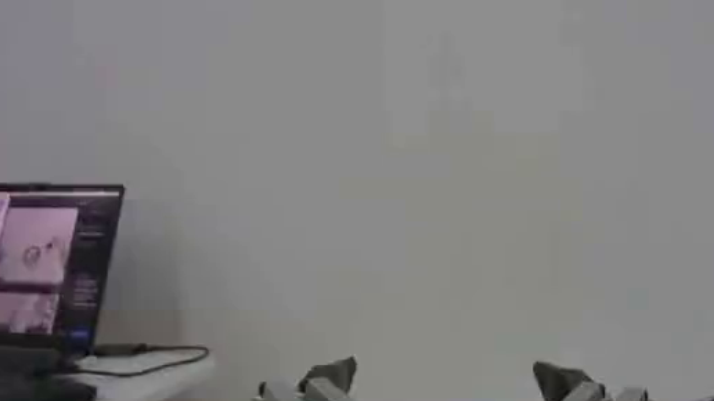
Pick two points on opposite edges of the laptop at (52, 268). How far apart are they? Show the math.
Actual span ≈ 25.5 cm
Edges: (51, 348), (54, 185)
Span in the image = √((54 - 51)² + (348 - 185)²) = 163 px
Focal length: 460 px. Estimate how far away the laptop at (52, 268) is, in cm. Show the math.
Depth = focal length × actual span / span in the image = 460 × 25.5 / 163 = 72.0 cm
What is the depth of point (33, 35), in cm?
80.7
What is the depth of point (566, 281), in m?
0.673
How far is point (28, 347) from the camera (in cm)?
66.1
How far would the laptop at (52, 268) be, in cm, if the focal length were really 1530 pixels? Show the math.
Depth = focal length × actual span / span in the image = 1530 × 25.5 / 163 = 239.4 cm
